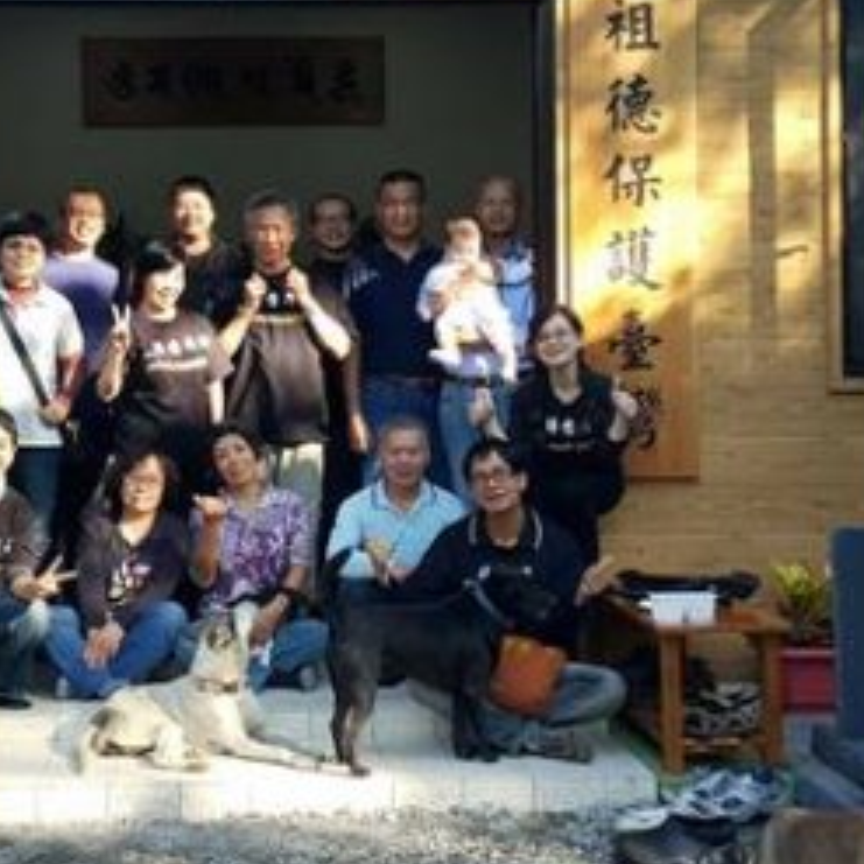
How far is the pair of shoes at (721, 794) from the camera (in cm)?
528.1
